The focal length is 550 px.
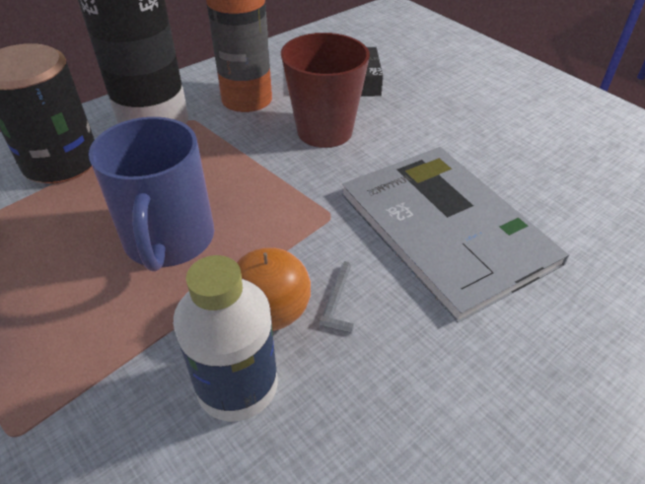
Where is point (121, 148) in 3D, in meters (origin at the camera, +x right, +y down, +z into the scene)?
(-0.165, -0.077, 0.460)

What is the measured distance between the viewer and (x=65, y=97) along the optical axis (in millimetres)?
500

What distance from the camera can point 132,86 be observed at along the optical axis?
54.9cm

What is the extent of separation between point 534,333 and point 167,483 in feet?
0.934

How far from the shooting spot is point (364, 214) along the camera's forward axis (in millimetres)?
513

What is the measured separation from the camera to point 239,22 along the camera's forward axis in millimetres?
561

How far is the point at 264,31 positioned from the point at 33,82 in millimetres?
233

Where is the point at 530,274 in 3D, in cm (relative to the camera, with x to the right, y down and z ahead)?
(17.2, 2.7, 45.0)

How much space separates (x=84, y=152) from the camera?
0.541m

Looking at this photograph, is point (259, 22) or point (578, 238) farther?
point (259, 22)

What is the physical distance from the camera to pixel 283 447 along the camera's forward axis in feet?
1.199

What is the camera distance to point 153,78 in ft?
1.805

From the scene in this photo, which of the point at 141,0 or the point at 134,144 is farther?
the point at 141,0

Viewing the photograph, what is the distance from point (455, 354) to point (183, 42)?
2.182m

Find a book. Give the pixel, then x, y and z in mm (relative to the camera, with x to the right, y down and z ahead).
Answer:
(453, 232), at (116, -9, 484)

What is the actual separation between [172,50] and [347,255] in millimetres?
277

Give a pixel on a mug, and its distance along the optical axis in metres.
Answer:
(157, 193), 0.415 metres

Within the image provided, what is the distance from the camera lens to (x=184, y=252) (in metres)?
0.467

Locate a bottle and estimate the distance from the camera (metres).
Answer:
(226, 340), 0.317 metres

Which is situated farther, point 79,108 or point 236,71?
point 236,71

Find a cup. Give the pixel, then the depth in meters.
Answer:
[324, 94], 0.532 meters
